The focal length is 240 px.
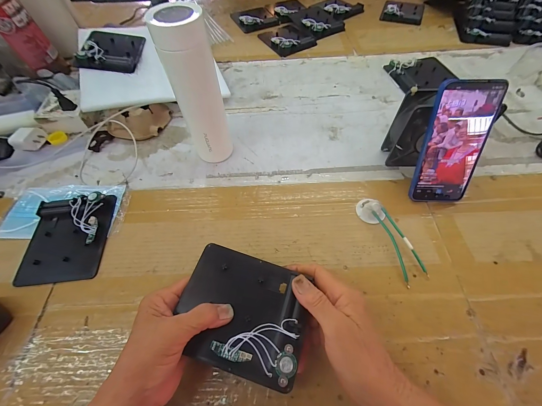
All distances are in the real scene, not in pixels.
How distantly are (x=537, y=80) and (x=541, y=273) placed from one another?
0.47m

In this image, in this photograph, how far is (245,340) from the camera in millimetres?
234

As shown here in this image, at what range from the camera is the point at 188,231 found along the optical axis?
0.36 m

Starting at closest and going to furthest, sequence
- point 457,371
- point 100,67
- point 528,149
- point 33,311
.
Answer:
point 457,371 → point 33,311 → point 528,149 → point 100,67

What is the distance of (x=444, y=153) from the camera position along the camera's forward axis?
1.105 feet

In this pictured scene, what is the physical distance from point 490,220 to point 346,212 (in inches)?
8.17

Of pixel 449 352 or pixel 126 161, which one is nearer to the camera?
pixel 449 352

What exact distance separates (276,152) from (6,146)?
20.68 inches

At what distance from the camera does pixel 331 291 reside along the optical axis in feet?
0.82

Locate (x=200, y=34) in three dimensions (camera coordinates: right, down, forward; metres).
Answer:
(-0.081, -0.195, 0.281)

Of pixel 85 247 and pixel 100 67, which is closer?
pixel 85 247

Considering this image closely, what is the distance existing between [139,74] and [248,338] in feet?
1.75

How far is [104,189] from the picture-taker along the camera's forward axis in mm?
400

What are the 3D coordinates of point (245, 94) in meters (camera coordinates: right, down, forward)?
(-0.056, -0.243, 0.544)

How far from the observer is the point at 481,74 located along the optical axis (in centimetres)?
56.0

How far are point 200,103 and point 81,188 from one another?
254 mm

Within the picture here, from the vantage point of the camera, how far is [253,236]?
356 mm

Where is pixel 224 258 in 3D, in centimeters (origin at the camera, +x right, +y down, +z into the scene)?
(-5.3, 6.3, 27.7)

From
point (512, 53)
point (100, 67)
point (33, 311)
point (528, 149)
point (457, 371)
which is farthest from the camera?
point (512, 53)

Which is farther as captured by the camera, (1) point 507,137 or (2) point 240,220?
(1) point 507,137

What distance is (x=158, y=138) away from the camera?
0.48m

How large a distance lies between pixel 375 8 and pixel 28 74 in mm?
940

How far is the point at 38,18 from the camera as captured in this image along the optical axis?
53.4cm
